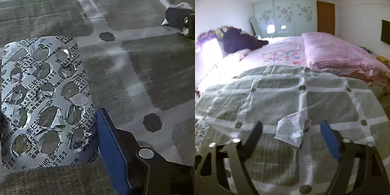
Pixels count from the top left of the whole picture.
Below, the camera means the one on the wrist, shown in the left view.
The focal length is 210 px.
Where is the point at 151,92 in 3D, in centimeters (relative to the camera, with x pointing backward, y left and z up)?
(-18.0, -4.7, 0.4)

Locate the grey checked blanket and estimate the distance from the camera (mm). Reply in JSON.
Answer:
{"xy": [33, 16], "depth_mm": 208}

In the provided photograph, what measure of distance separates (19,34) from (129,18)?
128 mm

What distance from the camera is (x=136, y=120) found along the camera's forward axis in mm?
163

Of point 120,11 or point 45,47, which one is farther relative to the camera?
point 120,11

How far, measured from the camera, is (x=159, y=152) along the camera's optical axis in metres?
0.15

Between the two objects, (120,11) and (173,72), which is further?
(120,11)

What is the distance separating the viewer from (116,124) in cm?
15.8

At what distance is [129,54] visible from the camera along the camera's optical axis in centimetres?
20.0

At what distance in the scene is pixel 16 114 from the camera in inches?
4.55

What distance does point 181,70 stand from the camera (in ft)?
0.66

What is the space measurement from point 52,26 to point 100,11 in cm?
6.6

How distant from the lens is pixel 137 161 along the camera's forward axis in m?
0.08

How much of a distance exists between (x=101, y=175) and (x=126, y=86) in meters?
0.08

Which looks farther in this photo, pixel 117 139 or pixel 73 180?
pixel 73 180

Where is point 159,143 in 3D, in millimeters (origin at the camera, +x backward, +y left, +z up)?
(-156, -50, -36)

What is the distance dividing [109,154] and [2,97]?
0.239 feet

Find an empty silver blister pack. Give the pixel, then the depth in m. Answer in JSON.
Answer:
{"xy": [47, 98], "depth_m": 0.122}

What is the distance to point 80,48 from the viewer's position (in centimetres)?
19.3
